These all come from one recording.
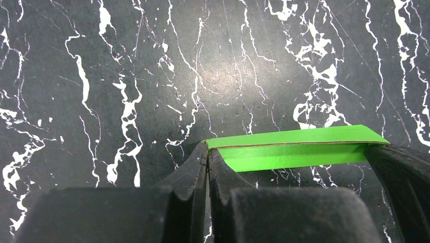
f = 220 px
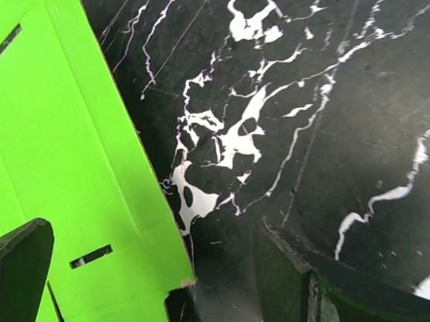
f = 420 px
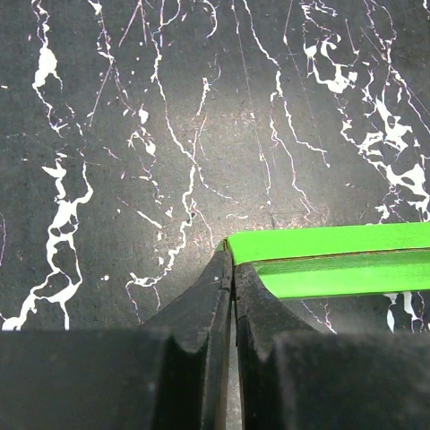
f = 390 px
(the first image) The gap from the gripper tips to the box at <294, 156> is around 2.6 inches.
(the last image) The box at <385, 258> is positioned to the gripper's right.
